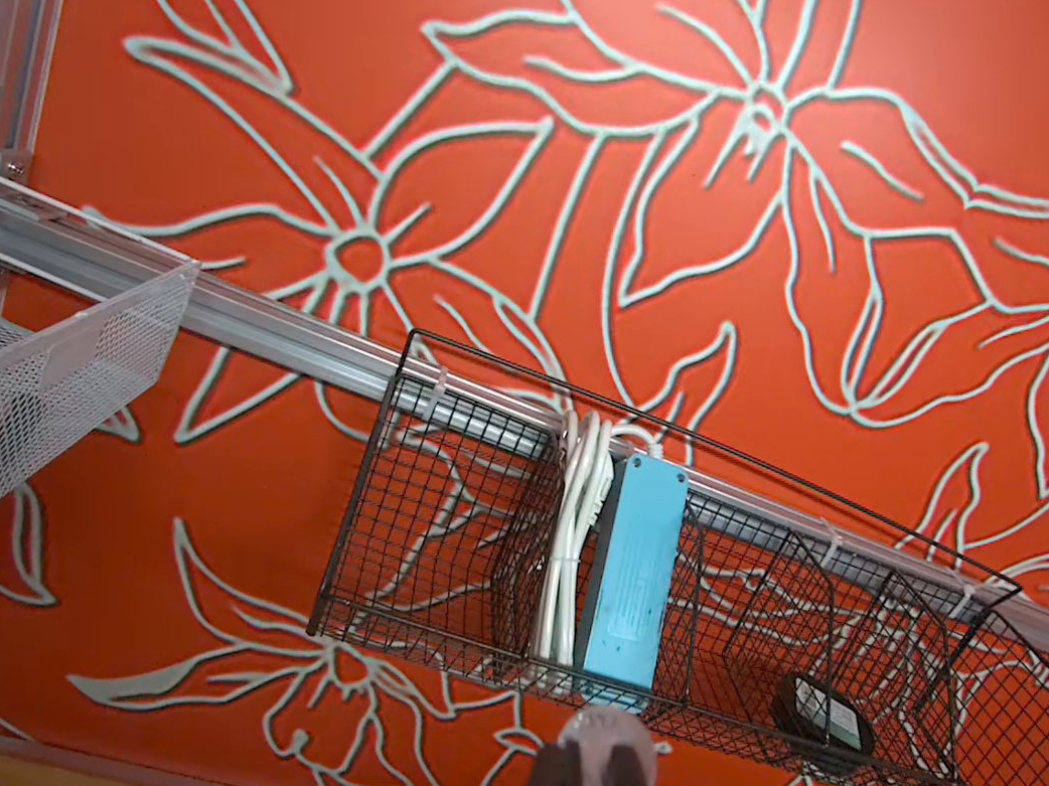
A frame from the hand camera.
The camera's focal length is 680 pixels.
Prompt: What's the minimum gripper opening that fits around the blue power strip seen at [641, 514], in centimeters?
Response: 5.5 cm

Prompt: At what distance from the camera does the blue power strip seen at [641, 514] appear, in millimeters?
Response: 471 mm

